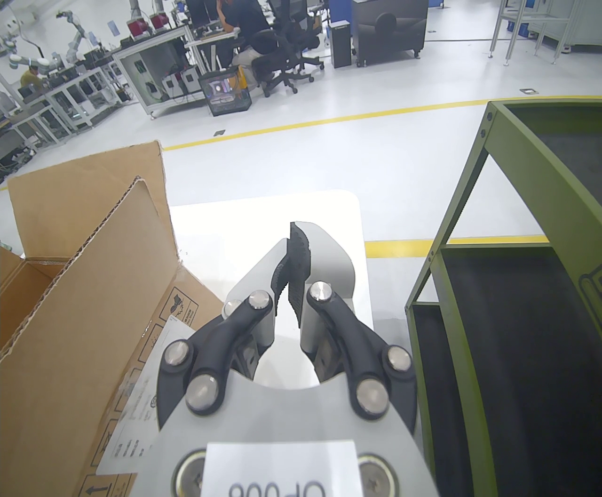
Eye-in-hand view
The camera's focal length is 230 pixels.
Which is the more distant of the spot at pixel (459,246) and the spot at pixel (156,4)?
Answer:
the spot at pixel (156,4)
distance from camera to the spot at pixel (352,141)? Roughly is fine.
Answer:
~1.7 metres
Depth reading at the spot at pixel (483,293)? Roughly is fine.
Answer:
~0.5 metres
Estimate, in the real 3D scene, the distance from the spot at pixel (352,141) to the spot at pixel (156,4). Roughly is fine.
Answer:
~4.2 metres
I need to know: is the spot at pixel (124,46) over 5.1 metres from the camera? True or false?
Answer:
false
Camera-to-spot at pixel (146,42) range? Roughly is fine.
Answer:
~2.7 metres
